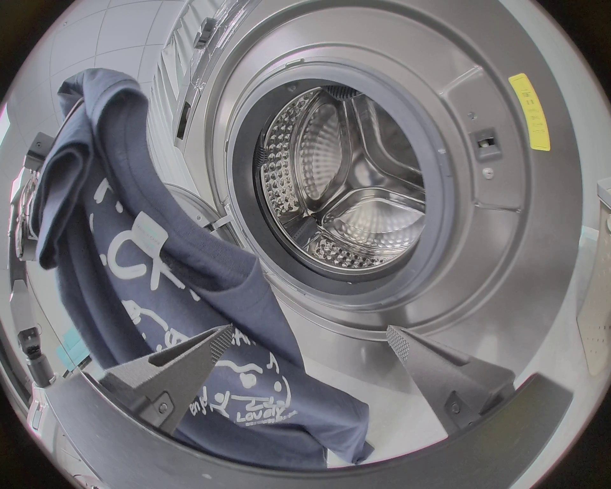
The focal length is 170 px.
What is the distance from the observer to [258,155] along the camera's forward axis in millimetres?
271

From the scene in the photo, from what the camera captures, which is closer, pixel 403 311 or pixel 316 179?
pixel 403 311

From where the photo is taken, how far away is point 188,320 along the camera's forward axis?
89 mm

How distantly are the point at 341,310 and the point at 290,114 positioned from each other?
49.2 cm

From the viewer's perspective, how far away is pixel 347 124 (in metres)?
0.357

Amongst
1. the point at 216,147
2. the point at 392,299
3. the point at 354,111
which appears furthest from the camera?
the point at 354,111

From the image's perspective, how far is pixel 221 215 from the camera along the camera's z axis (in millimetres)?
337

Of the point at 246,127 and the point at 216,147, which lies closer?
the point at 246,127

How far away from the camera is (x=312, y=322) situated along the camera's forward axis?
314 millimetres

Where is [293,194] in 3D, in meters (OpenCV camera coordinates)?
(-0.045, -0.168, 0.552)

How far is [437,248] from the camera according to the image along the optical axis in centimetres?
12.3

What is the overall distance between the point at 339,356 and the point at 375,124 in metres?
0.547

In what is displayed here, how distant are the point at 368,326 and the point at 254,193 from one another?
0.313 meters

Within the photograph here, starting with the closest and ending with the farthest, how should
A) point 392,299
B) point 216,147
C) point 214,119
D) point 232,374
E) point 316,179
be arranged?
point 232,374
point 392,299
point 214,119
point 216,147
point 316,179

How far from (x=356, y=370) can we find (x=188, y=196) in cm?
53.4

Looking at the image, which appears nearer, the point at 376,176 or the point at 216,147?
the point at 216,147

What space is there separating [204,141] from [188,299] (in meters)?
0.293

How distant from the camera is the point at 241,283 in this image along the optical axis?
0.119 meters

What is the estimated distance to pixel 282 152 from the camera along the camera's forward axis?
0.473 meters

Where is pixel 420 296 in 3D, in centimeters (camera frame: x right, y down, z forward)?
(12.6, 5.8, 15.6)

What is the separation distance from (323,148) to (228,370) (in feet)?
1.694

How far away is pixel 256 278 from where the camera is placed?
4.74 inches

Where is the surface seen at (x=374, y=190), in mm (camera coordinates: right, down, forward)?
(176, -140, 402)
